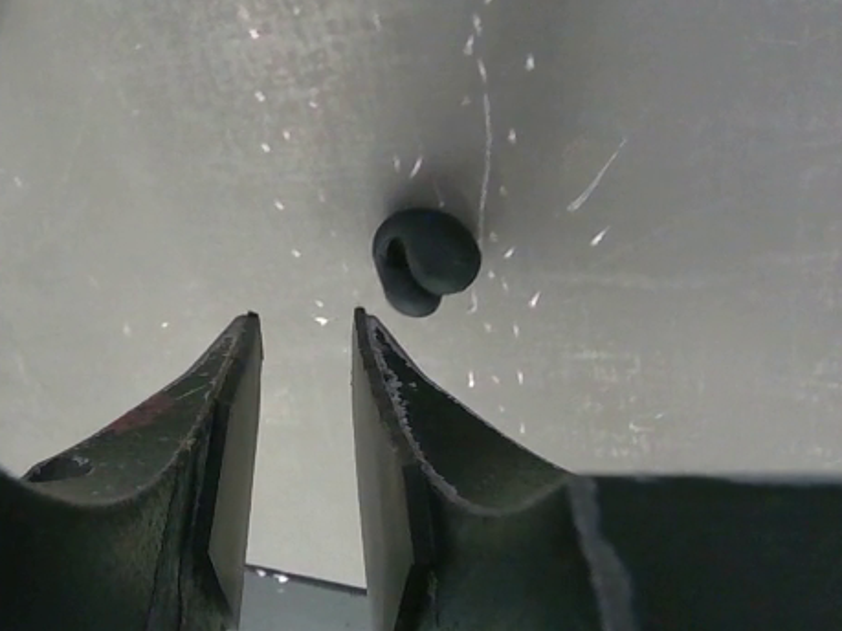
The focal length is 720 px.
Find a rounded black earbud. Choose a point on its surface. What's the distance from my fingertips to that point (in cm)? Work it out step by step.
Where the fingertips would meet: pixel (306, 331), depth ≈ 14.9 cm
Rounded black earbud: pixel (424, 254), depth ≈ 15.3 cm
Forward = object depth - fingertip depth = 15.3 - 14.9 = 0.4 cm
Right of the fingertips ≈ 2.5 cm
Down from the fingertips ≈ -1.6 cm
Total distance = √(forward² + right² + down²) = √(0.4² + 2.5² + (-1.6)²) = 3.0 cm
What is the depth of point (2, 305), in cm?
24.7
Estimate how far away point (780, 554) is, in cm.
3.2
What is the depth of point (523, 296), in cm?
16.2
